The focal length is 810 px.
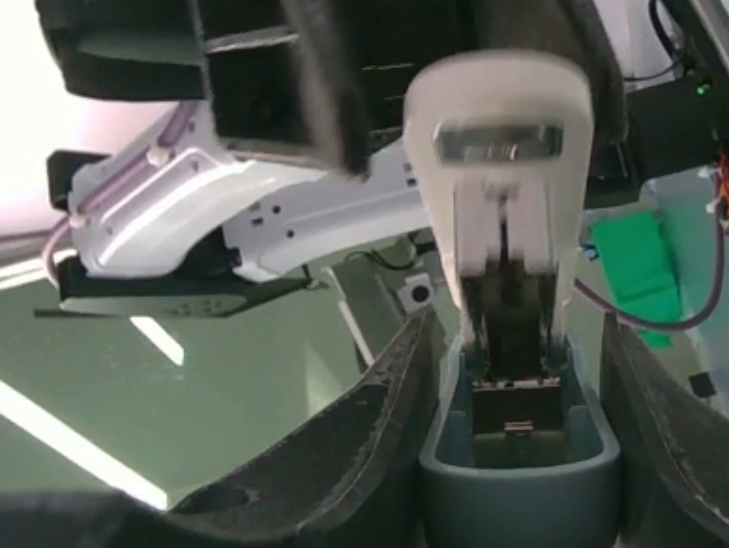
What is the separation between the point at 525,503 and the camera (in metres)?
0.095

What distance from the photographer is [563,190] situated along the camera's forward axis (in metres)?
0.115

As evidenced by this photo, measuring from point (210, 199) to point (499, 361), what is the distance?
0.334 m

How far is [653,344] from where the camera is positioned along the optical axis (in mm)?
1045

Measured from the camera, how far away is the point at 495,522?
0.317 feet

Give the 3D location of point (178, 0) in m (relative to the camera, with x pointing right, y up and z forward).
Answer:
(-0.054, 0.082, 0.256)

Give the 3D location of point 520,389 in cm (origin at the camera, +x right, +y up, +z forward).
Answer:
(2.3, -1.7, 11.7)

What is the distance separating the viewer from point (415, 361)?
117 millimetres

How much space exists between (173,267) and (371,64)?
338mm

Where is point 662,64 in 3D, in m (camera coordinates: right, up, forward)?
(0.265, 0.187, 0.682)

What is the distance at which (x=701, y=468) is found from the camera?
75 millimetres

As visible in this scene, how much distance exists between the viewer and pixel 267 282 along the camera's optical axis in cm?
55.8

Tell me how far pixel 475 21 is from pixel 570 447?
11.7cm

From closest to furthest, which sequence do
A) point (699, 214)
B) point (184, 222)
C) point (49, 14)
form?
point (49, 14) < point (184, 222) < point (699, 214)

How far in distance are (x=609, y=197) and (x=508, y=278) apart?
41.9 centimetres

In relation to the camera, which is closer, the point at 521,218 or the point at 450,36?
the point at 521,218

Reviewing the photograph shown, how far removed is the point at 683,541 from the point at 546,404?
0.053m

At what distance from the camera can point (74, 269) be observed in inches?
19.57

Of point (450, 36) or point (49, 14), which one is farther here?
point (49, 14)

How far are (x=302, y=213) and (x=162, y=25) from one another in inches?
10.97

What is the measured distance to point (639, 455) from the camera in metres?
0.086

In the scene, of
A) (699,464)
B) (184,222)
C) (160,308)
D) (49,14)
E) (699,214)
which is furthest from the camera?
(699,214)

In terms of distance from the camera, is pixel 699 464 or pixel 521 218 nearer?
pixel 699 464
